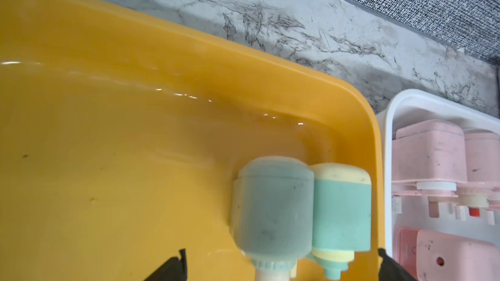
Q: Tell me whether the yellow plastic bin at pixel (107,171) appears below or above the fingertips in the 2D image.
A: above
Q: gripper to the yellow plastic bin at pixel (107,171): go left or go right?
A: left
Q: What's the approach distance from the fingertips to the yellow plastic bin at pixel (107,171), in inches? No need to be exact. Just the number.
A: 3
